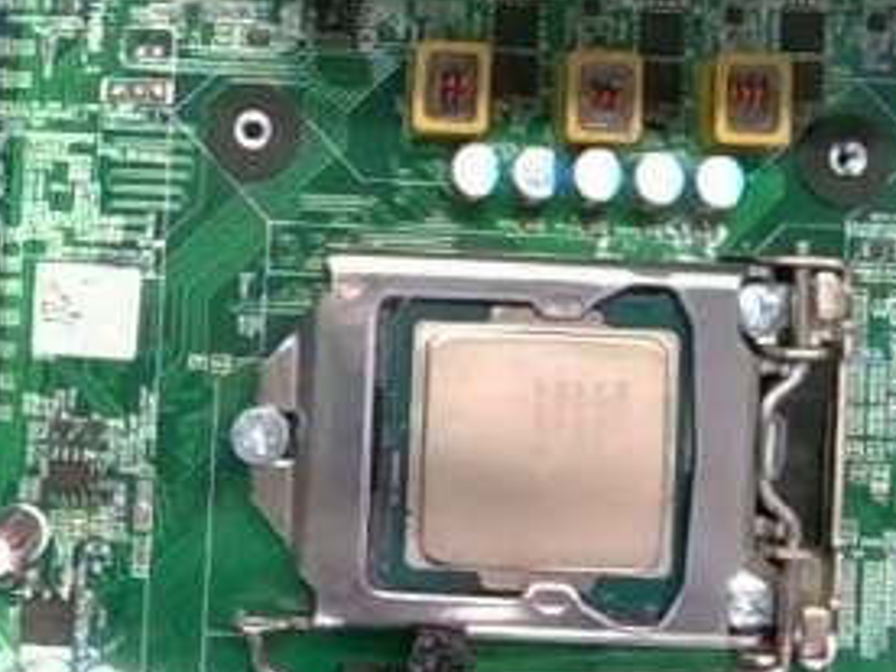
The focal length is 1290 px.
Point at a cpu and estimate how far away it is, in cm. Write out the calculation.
Position in the image: (556, 436)
Edges: (413, 447), (673, 456)
Apparent size = √((673 - 413)² + (456 - 447)²) = 260 px
Actual size ≈ 3.1 cm
Depth = focal length · actual size / apparent size = 1290 · 3.1 / 260 = 15.4 cm
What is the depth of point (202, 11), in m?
0.16
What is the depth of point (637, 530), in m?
0.15
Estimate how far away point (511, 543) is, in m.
0.16
